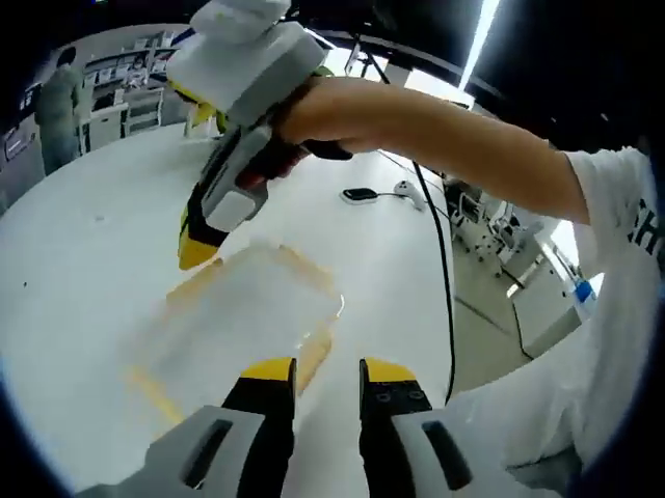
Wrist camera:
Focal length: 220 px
Operator: Out of the surface at 160,366 and the surface at 234,284, which is closer in?
Robot: the surface at 160,366
Operator: Could you estimate how far the surface at 303,208 is from the camera in cm?
Robot: 43 cm
Operator: what depth is the surface at 309,178 at
(in cm)
Robot: 54 cm
Operator: The surface at 405,365 or the surface at 162,364: which one is nearer the camera?
Robot: the surface at 162,364
Operator: Check whether the distance from the camera to the surface at 313,180 is below 40 cm. Yes or no?
Robot: no
